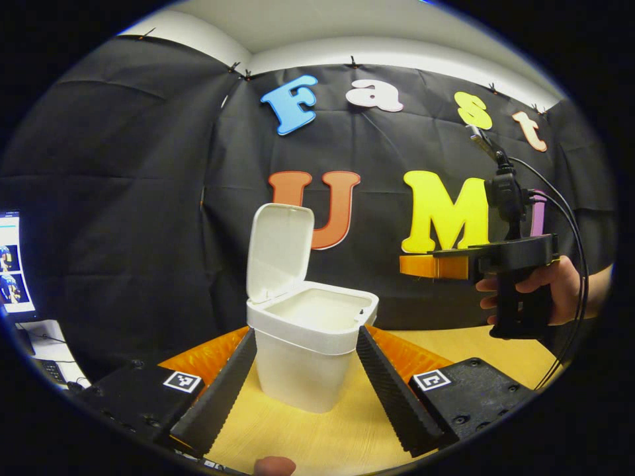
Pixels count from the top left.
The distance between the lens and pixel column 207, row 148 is 68 cm.
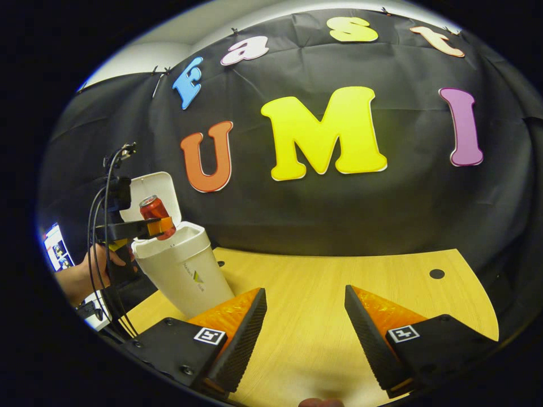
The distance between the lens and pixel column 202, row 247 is 40 cm.
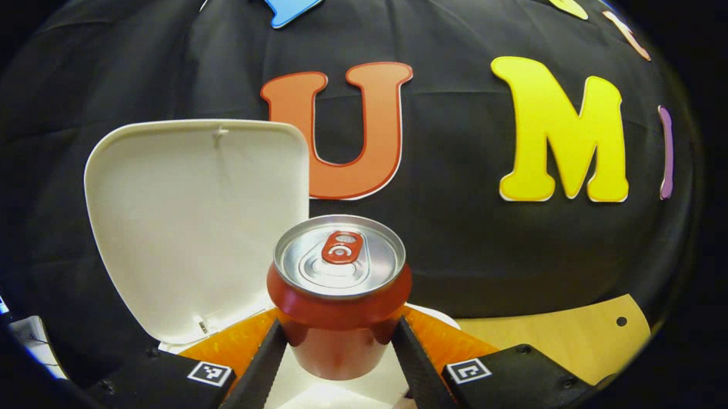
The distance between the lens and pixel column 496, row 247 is 41 cm.
